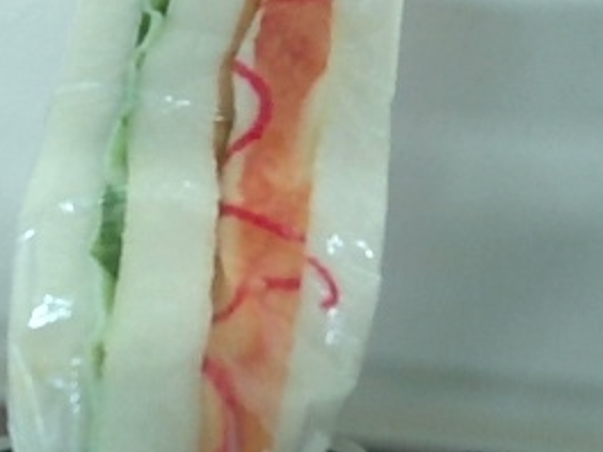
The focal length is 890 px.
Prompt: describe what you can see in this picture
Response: a sandwich in clear plastic wrap stands upright and fills much of the left and middle of the view. it has white bread with a green leafy layer on one side and an orange filling with thin red strands on the other. the background is a plain, blurry grey.

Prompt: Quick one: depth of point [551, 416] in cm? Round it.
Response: Somewhere near 25 centimetres.

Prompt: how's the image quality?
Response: soft and a bit blurry, with some shiny glare spots

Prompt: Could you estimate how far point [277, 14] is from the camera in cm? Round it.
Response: Roughly 12 centimetres from the viewpoint.

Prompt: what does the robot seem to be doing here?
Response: handling or reaching for a wrapped sandwich

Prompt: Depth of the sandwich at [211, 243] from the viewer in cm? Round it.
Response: Maybe 11 centimetres.

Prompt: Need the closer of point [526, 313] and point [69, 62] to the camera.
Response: Point [69, 62], it seems.

